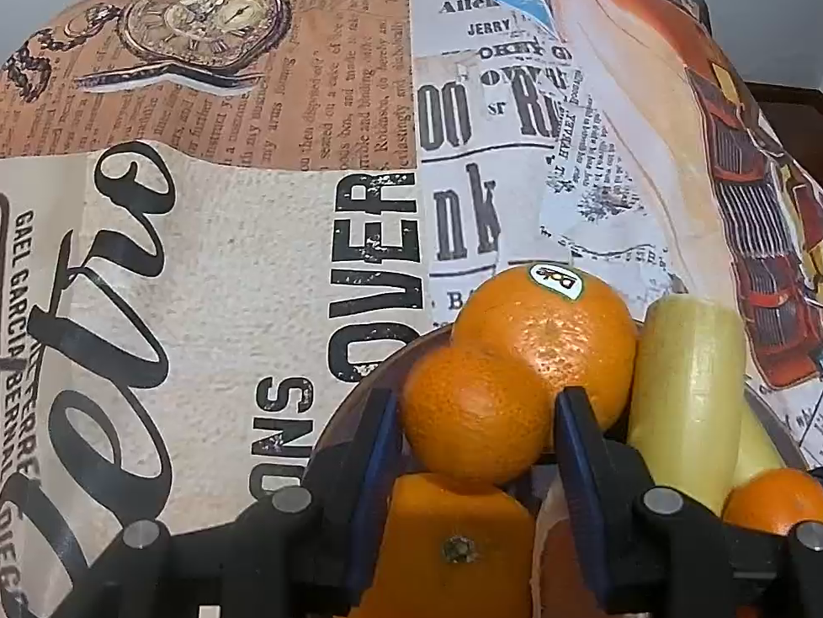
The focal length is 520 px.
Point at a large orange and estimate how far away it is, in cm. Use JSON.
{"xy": [549, 339], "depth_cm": 15.7}
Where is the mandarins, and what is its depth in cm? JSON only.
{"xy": [477, 415], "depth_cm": 10.6}
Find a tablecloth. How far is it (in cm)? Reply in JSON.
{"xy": [212, 251], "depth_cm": 21.6}
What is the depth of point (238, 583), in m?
0.06
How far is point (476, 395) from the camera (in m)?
0.11
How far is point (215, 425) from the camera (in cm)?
17.0
